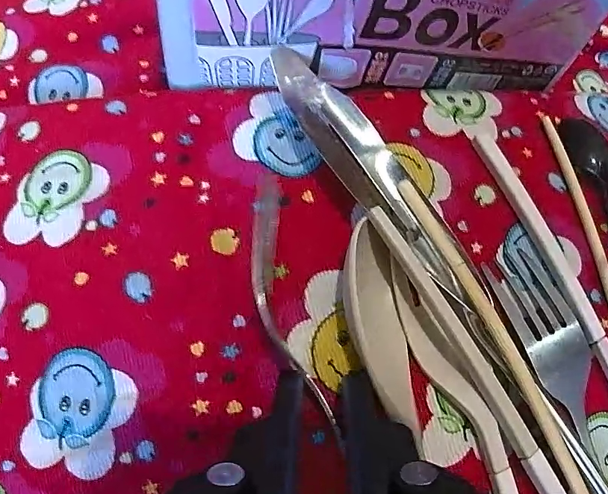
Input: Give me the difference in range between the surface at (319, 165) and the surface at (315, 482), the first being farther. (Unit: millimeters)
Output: 41
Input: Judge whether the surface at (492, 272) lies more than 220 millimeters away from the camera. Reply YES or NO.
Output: NO
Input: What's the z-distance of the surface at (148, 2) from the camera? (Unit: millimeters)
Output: 192
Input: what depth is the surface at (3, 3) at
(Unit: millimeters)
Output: 182
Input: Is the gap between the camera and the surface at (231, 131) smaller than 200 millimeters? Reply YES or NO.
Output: YES
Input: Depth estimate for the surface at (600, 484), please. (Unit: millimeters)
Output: 114
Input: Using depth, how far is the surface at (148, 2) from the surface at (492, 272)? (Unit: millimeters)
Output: 194
